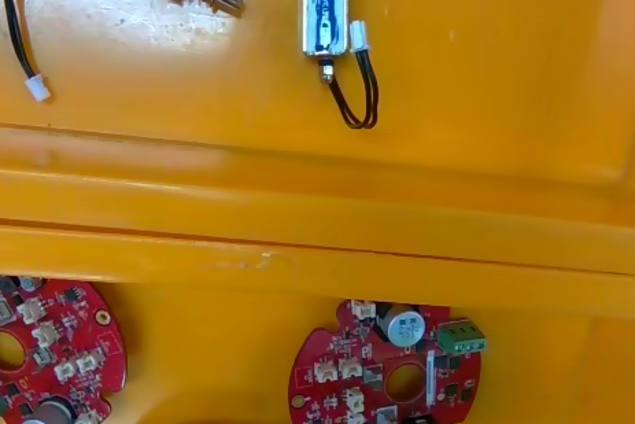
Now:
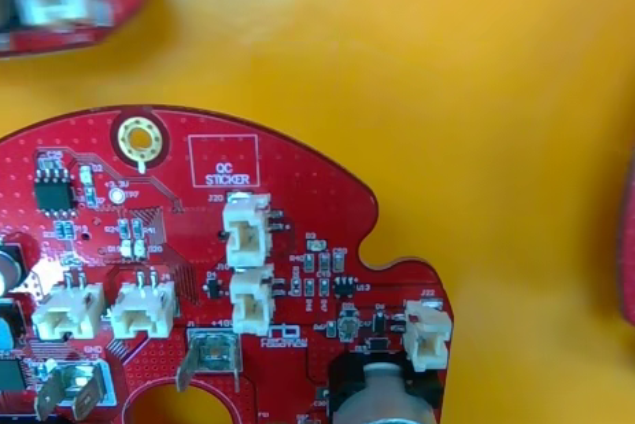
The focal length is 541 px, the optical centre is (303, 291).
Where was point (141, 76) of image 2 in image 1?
[117, 418]
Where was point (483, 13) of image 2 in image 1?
[228, 368]
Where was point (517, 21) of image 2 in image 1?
[242, 367]
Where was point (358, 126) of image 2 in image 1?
[199, 412]
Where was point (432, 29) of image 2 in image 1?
[213, 377]
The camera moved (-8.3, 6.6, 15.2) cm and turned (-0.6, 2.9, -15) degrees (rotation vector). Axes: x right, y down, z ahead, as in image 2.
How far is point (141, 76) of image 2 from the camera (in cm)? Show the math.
In image 1: (117, 418)
Lens distortion: small
Corrected for the turn = (117, 418) rotated by (0.6, -2.9, 15) degrees = (60, 358)
Parallax in y = 358 − 76 = 282 px
Pixels from centre = 358 − 291 = 67 px
Depth = (focal length × move down − pixels from centre × move ahead) / parallax = (541 × 6.6 − 67 × 15.2) / 282 = (3570.6 − 1018.4) / 282 = 2552.2 / 282 = 9.1 cm
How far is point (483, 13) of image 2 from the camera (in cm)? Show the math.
In image 1: (228, 368)
Lens distortion: small
Corrected for the turn = (228, 368) rotated by (0.6, -2.9, 15) degrees = (183, 337)
Parallax in y = 337 − 13 = 324 px
Pixels from centre = 337 − 291 = 46 px
Depth = (focal length × move down − pixels from centre × move ahead) / parallax = (541 × 6.6 − 46 × 15.2) / 324 = (3570.6 − 699.2) / 324 = 2871.4 / 324 = 8.9 cm
